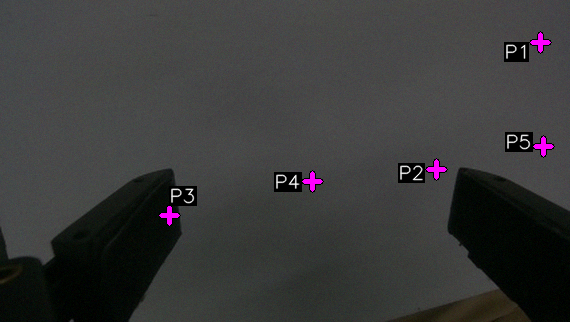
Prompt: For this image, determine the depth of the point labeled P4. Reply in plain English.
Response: Estimated at 16.3 centimetres.

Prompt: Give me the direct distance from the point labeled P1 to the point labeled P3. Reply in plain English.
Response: Roughly 21.9 centimetres.

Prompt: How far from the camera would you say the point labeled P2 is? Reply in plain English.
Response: 16.8 centimetres or so.

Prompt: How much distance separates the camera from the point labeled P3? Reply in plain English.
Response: Looks like 8.6 centimetres.

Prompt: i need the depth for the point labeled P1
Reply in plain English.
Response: Around 16.9 centimetres.

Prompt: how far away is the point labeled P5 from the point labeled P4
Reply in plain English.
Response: The distance is about 14.1 centimetres.

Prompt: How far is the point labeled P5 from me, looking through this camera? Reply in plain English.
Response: Approximately 17.3 centimetres.

